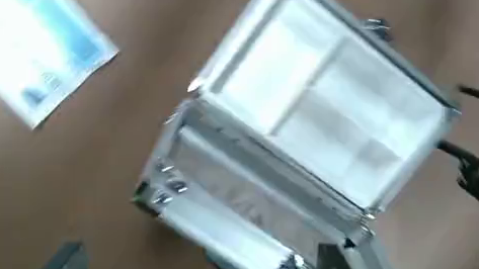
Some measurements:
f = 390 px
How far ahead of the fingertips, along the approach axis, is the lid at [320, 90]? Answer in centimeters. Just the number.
29.6
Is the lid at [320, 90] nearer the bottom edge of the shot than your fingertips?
no
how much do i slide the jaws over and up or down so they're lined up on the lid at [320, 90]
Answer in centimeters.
11.1 right / 4.9 up
